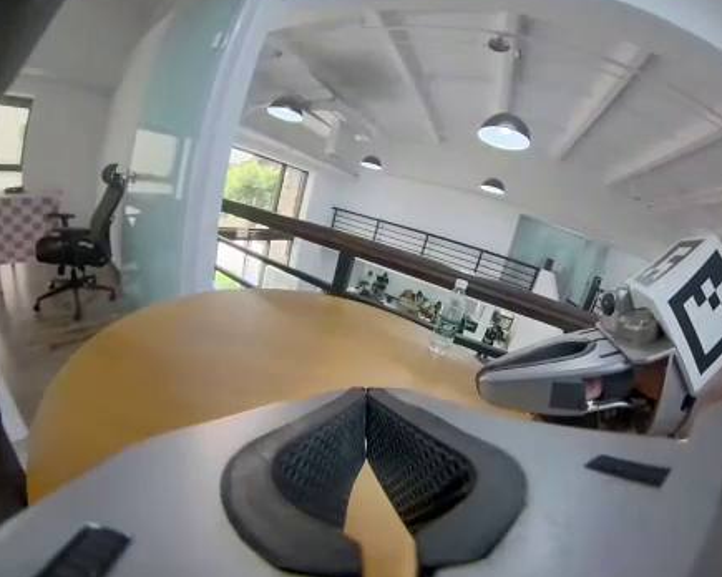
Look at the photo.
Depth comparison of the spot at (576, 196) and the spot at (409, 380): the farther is the spot at (576, 196).
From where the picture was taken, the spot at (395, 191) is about six hundred eighteen centimetres away.
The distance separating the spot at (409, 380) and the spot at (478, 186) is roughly six hundred nine centimetres.
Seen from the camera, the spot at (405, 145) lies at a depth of five hundred sixty-six centimetres.
